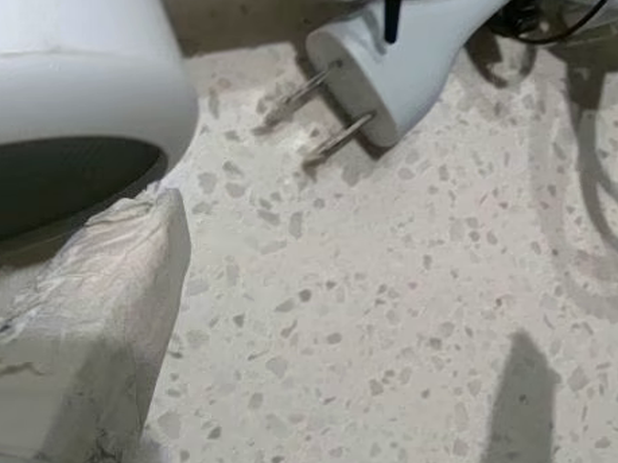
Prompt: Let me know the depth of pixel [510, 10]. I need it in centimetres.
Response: 20.8 cm

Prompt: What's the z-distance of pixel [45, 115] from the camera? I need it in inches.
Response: 4.4 in

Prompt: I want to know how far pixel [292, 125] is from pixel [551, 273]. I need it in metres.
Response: 0.075 m

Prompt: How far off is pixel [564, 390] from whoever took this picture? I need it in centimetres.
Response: 21.0 cm

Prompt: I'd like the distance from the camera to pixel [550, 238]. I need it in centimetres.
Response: 22.0 cm

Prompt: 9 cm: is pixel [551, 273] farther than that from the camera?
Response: Yes

